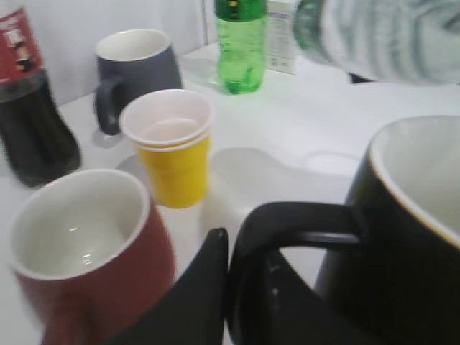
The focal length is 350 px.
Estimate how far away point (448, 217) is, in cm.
12.4
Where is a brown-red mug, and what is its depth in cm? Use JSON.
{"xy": [80, 251], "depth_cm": 25.5}
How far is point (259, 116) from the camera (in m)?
0.415
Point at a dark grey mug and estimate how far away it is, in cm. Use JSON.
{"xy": [137, 65], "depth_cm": 36.2}
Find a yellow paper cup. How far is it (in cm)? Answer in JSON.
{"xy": [173, 154], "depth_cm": 26.1}
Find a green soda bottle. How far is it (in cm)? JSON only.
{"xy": [241, 39], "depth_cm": 41.0}
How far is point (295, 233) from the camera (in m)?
0.085
